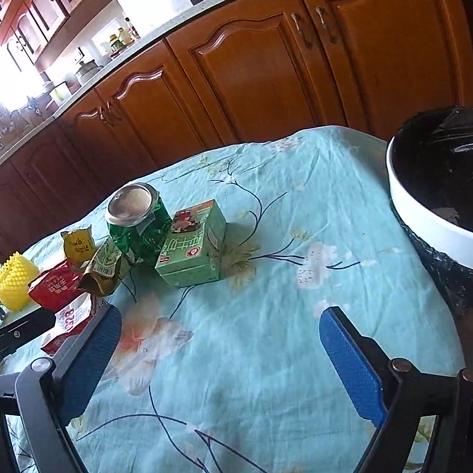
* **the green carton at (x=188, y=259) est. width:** 5.3 cm
